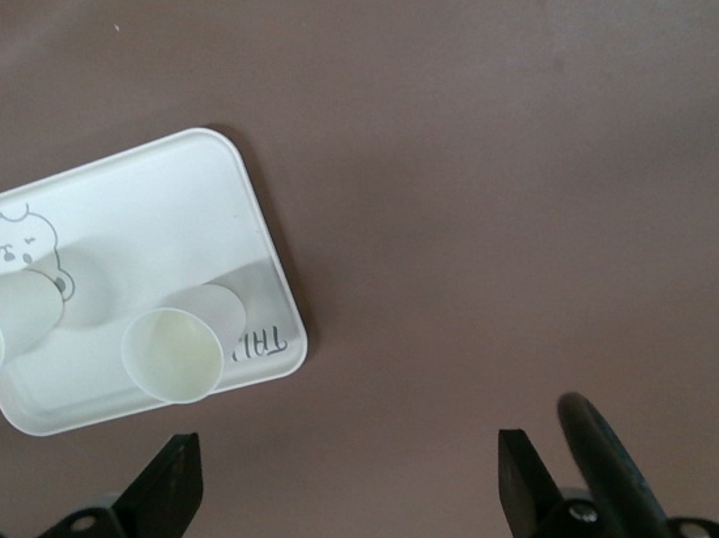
Q1. Lining up with the tray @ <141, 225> — what's the left/right and up/down move for the gripper, in millimeters? A rough figure will do. Write numbers in words.
A1. left one hundred eighty-nine millimetres, up fifty-three millimetres

Q2. Quick one: lateral offset from the jaws to the white cup @ <160, 363>, in millimeters? A rough figure will do. Write numbers in words.
A2. left one hundred fifty-six millimetres

Q3. Please tell me the depth of the tray as seen from the camera. Answer in millimeters. A rough figure will do. Write numbers in words.
A3. four hundred twenty-four millimetres

Q4. How far must I push the gripper forward so the fingertips line up with the white cup @ <160, 363>, in millimeters? A rough figure will do. Write numbers in words.
A4. two hundred eighteen millimetres

